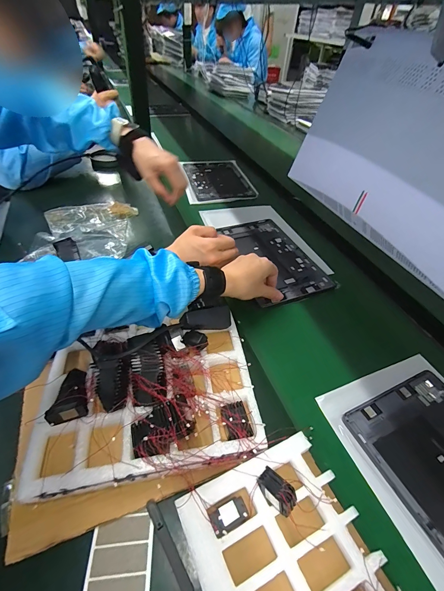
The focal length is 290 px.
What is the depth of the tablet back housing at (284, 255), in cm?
60.4
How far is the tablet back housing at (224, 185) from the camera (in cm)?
88.7
